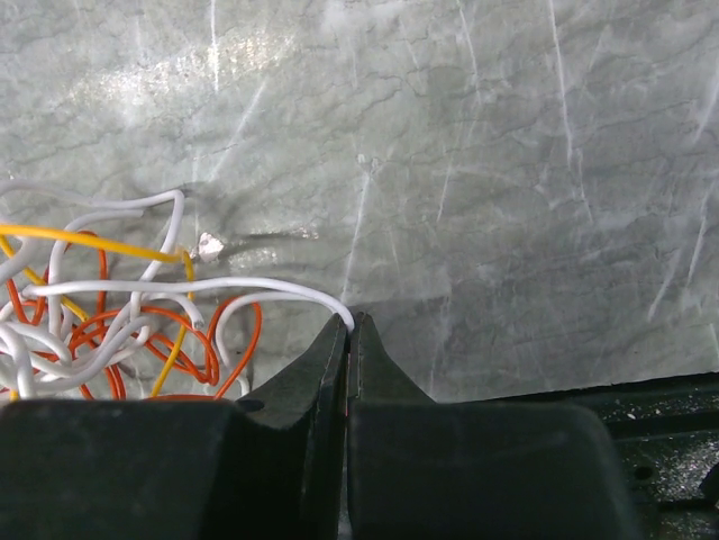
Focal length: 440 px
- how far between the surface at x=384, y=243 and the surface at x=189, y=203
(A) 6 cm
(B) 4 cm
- A
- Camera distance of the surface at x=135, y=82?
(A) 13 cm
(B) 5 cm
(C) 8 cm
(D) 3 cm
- A
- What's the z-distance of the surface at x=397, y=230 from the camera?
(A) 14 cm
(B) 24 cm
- A
